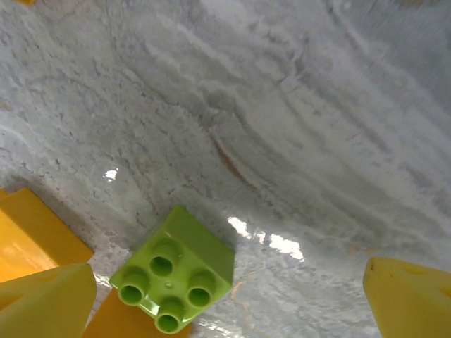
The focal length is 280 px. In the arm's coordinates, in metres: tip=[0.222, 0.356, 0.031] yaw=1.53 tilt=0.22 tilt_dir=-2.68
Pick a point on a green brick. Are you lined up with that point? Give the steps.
Green brick: pixel (175, 270)
Spot straight below the gripper: (230, 267)
Error right in the picture ≈ -0.017 m
Error up in the picture ≈ 0.003 m
Picture right, in the arm's axes = (cos(yaw), sin(yaw)) = (cos(1.53), sin(1.53)) = (0.041, 0.999)
Picture up, in the arm's axes = (-sin(yaw), cos(yaw)) = (-0.999, 0.041)
Move = error right × picture right + error up × picture up = -0.017 × (0.041, 0.999) + 0.003 × (-0.999, 0.041) = (-0.004, -0.017) m
New position = tip + move = (0.222, 0.356) + (-0.004, -0.017) = (0.218, 0.339) m
Distance to move = √((-0.004)² + (-0.017)²) = 0.017 m
Lined up (within 0.02 m)? 0.017 < 0.02, so yes
